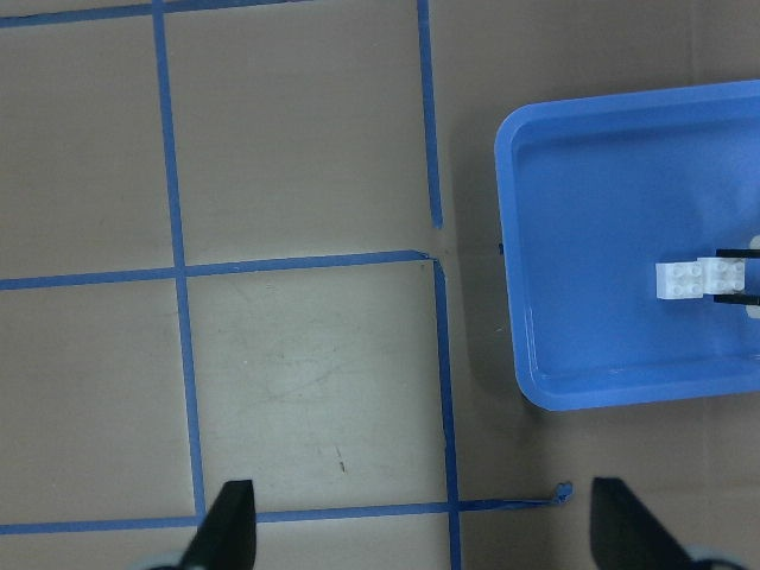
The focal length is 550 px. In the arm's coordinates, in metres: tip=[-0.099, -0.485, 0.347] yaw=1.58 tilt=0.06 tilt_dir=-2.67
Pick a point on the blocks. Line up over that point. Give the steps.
Blocks: at (701, 278)
Where the gripper would land: (406, 328)
Gap right in the image ≈ 0.257 m
Gap up in the image ≈ 0.045 m
Image right, in the arm's axes = (cos(yaw), sin(yaw)) = (cos(1.58), sin(1.58)) = (-0.009, 1.000)
Image up, in the arm's axes = (-sin(yaw), cos(yaw)) = (-1.000, -0.009)
Move = gap right × image right + gap up × image up = 0.257 × (-0.009, 1.000) + 0.045 × (-1.000, -0.009) = (-0.047, 0.257) m
Goal = tip + move = (-0.099, -0.485) + (-0.047, 0.257) = (-0.146, -0.228) m
Distance to move = √((-0.047)² + 0.257²) = 0.261 m
Already lined up (within 0.02 m)? 0.261 ≥ 0.02, so no
